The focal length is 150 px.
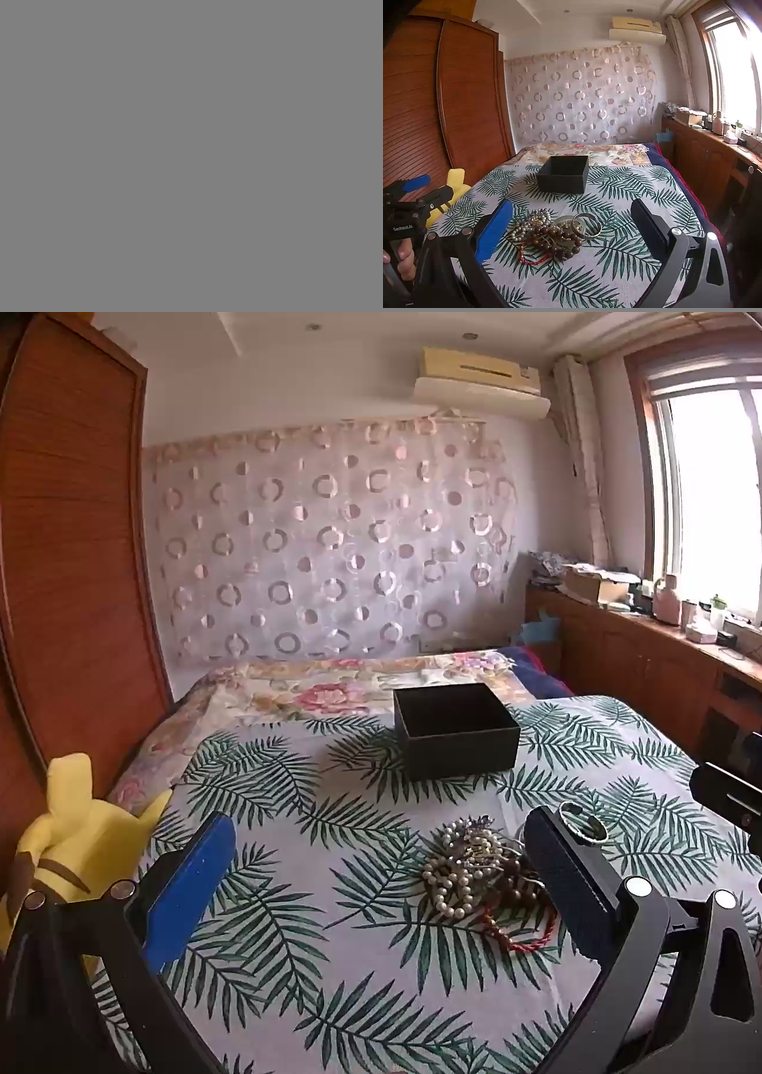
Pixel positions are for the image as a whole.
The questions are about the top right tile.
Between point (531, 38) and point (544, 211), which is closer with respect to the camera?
point (544, 211)

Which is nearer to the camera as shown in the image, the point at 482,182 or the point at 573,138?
the point at 482,182

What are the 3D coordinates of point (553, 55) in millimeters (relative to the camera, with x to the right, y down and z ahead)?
(-279, -1584, 1788)

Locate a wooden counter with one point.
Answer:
(714, 151)

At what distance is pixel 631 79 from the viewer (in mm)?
1760

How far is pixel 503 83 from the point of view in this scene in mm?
1959

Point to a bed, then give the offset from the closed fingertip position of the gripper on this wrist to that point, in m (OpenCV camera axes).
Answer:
(631, 151), offset (0.576, -0.110, 1.189)

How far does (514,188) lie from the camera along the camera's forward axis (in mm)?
424

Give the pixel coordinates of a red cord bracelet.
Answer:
[534,260]

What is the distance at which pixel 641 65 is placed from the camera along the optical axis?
163.9cm

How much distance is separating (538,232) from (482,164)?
1.086 metres

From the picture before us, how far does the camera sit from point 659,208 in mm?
280

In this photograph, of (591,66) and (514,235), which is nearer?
(514,235)

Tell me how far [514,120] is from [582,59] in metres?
1.469

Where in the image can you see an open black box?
(563, 174)

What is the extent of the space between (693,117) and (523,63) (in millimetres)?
2523

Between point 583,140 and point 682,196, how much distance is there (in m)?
2.010

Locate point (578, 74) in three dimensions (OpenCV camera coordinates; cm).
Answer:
(9.4, -123.5, 187.0)

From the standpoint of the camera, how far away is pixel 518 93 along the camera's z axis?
6.870 feet

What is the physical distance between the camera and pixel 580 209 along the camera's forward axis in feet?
1.047

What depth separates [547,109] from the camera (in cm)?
214.5
